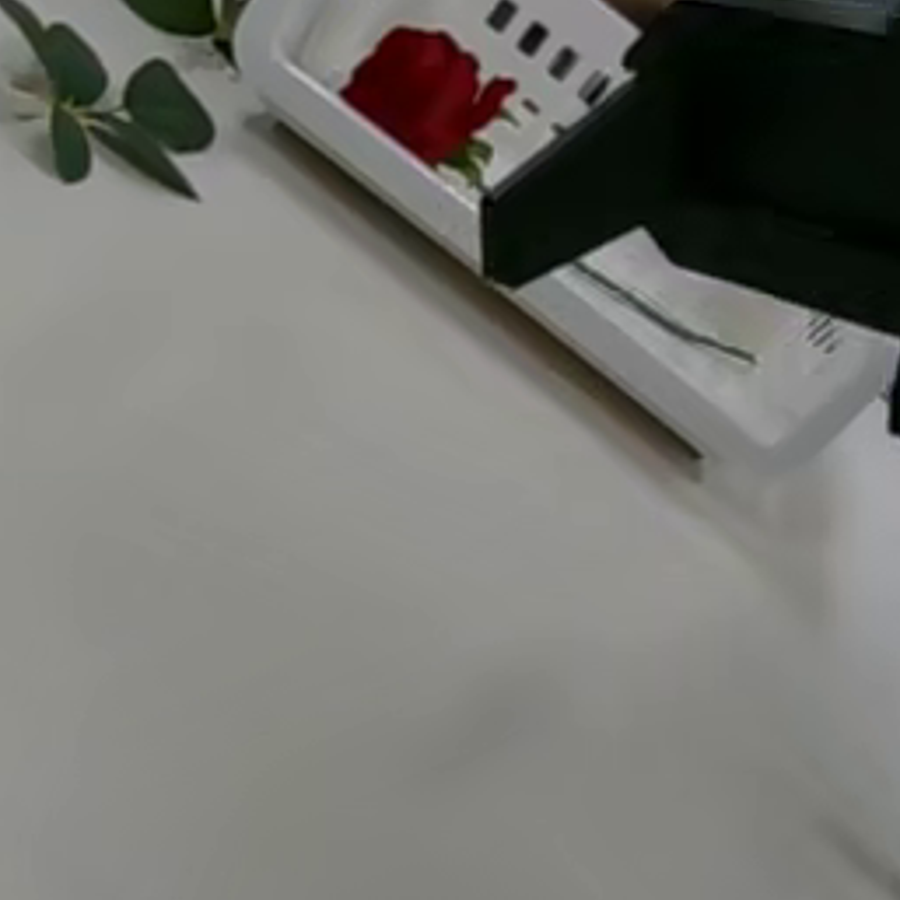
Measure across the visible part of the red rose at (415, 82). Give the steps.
Real span ≈ 7.0 cm
Opposite edges: (374, 51), (481, 131)
Span in the image = √((481 − 374)² + (131 − 51)²) = 134 px
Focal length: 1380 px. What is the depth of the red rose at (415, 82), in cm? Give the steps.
Distance from the camera = focal length × real span ÷ span in the image = 1380 × 7.0 ÷ 134 = 72.1 cm
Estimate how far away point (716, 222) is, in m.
0.313
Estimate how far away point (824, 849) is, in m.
0.533
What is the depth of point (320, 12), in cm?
72.9
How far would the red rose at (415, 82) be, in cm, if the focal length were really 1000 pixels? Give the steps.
Distance from the camera = focal length × real span ÷ span in the image = 1000 × 7.0 ÷ 134 = 52.2 cm
